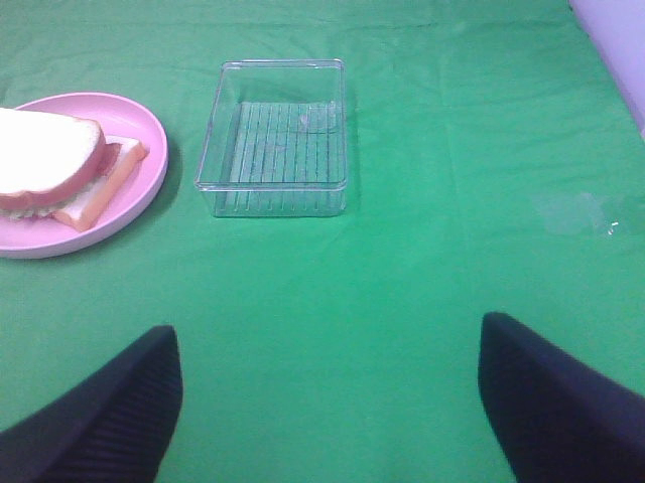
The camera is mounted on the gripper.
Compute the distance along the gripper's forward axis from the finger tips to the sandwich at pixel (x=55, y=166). 13.4 inches
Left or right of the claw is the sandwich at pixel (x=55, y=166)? left
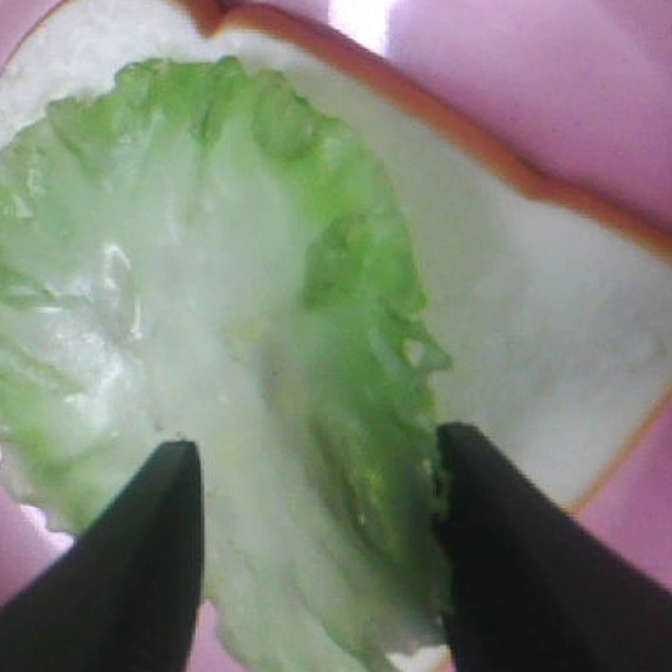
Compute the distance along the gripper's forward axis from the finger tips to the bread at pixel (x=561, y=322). 1.4 inches
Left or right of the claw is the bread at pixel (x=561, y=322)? right
